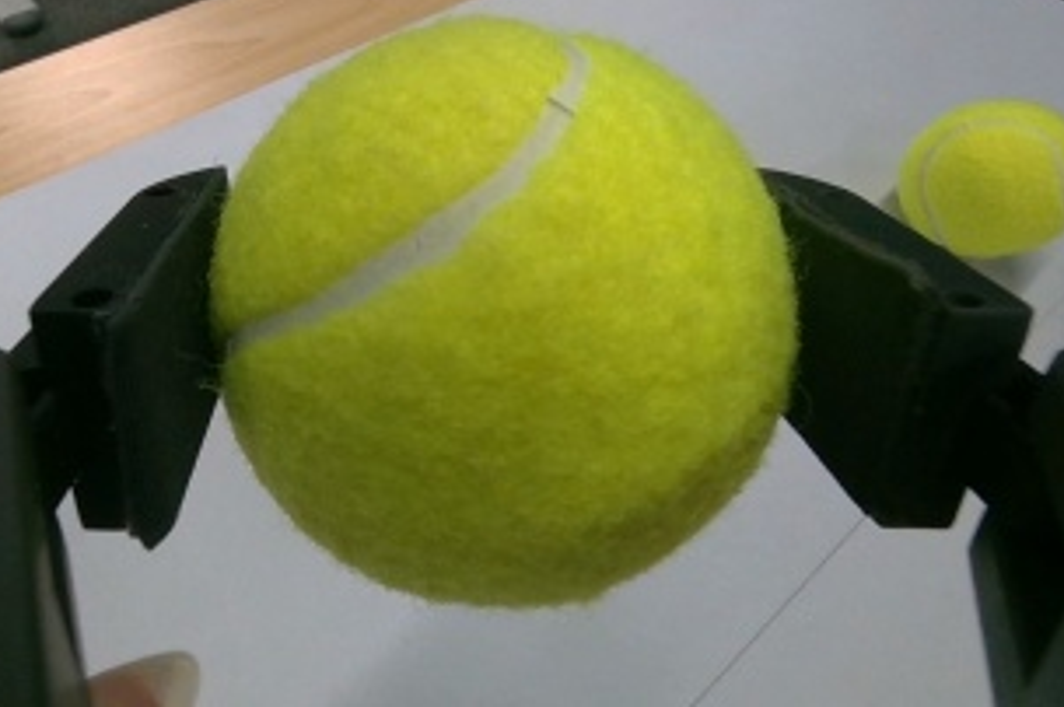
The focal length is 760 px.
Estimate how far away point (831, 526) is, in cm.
26.1
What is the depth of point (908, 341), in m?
0.079
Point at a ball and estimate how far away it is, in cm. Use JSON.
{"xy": [999, 176], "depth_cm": 29.7}
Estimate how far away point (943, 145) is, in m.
0.312
